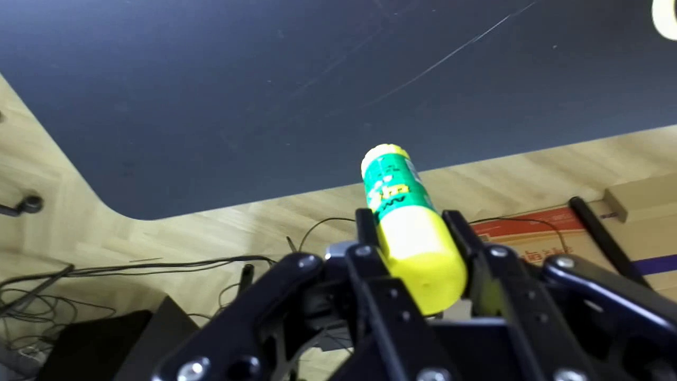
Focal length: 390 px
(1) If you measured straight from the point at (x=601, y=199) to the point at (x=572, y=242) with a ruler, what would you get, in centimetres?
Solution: I'd say 28.0 centimetres.
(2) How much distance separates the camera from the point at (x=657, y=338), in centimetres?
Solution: Close to 9.4 centimetres.
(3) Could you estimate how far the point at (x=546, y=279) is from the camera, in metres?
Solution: Close to 0.121 metres.
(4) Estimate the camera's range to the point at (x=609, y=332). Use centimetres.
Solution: It's about 11.1 centimetres away.
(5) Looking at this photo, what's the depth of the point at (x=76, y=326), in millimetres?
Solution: Looks like 1778 millimetres.
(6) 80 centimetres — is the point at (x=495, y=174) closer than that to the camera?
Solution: no
